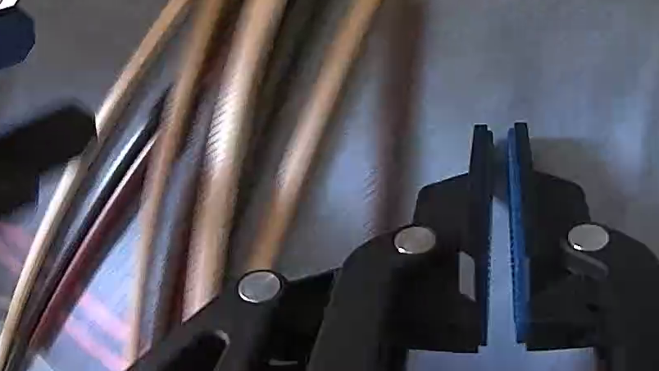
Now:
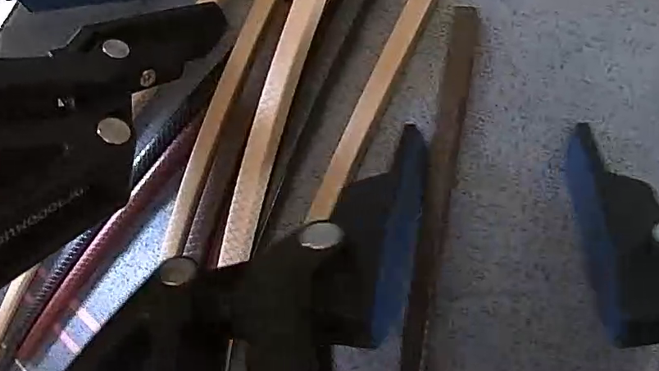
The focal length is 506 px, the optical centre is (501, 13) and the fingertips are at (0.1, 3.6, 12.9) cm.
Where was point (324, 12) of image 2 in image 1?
[285, 6]
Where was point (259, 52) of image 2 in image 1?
[219, 50]
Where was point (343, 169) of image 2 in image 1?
[301, 162]
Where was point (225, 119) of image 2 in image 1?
[189, 119]
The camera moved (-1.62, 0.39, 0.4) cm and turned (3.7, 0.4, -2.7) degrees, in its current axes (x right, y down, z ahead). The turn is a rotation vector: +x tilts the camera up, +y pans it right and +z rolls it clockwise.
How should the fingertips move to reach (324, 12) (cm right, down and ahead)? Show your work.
In image 1: (285, 6)
Lens distortion: too large to triangulate
Estimated depth ~ 13.2 cm
Right of the camera ~ -4.8 cm
Down from the camera ~ 0.0 cm
From the fingertips = (right, down, depth) - fingertips = (-4.8, 0.0, 13.2) - (0.1, 3.6, 12.9) = (-4.9, -3.6, 0.3) cm
Between the fingers? no
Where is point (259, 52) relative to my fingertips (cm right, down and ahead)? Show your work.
In image 1: (219, 50)
Lens distortion: too large to triangulate
Estimated depth ~ 12.9 cm
Right of the camera ~ -6.7 cm
Down from the camera ~ 1.1 cm
From the fingertips = (right, down, depth) - fingertips = (-6.7, 1.1, 12.9) - (0.1, 3.6, 12.9) = (-6.8, -2.5, 0.0) cm
Between the fingers? no
